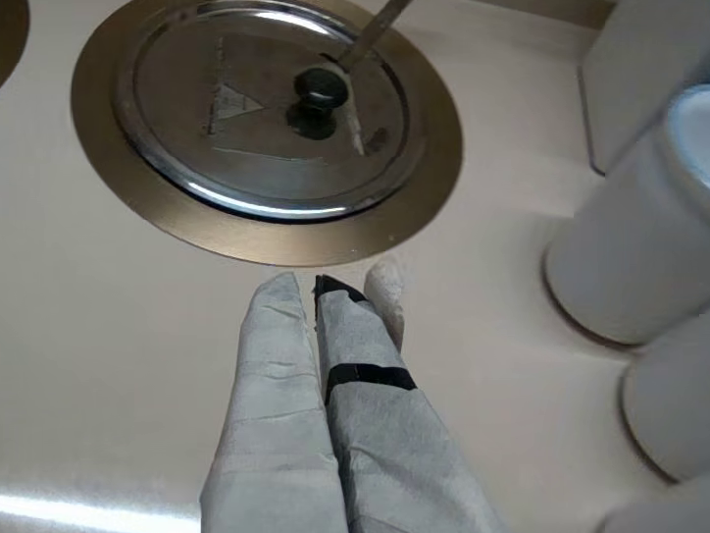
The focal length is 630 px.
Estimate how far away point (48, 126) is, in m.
0.436
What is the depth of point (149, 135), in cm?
44.1
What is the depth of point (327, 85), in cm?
47.6
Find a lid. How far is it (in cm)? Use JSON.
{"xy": [218, 58], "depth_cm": 49.6}
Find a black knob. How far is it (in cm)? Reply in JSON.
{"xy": [323, 92], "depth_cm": 47.1}
